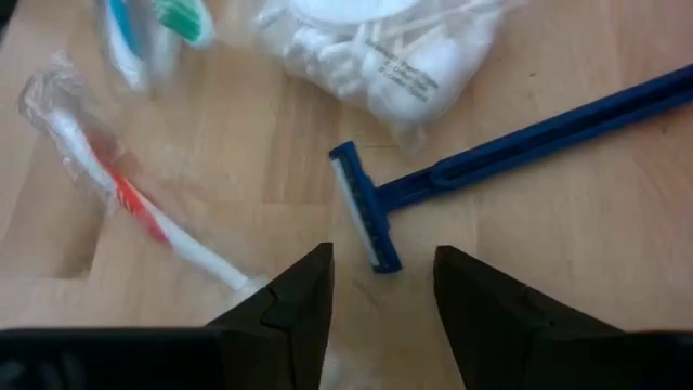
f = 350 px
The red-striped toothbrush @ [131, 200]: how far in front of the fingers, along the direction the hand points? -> 2.8 cm
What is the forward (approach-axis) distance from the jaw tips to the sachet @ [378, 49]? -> 2.2 cm
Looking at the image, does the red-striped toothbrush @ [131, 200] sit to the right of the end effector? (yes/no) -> No
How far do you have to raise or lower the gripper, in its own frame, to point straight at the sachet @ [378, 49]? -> Up by 6.1 cm
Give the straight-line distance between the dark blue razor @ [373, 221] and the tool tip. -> 1.2 cm
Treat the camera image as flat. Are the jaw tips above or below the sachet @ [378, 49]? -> Below
